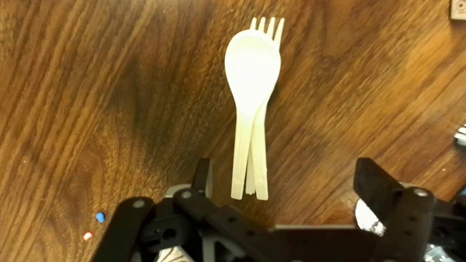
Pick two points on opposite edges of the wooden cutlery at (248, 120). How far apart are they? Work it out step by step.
True size ≈ 15.7 cm
Opposite edges: (242, 198), (256, 17)
Size in pixels = √((256 − 242)² + (198 − 17)²) = 182 px
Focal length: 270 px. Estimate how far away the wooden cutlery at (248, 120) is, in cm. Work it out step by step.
Distance = focal length × true size ÷ size in pixels = 270 × 15.7 ÷ 182 = 23.3 cm
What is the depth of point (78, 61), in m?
0.18
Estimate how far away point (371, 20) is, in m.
0.19
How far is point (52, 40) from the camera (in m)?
0.17
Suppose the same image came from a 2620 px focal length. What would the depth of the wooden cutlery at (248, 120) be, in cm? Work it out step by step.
Distance = focal length × true size ÷ size in pixels = 2620 × 15.7 ÷ 182 = 226.0 cm
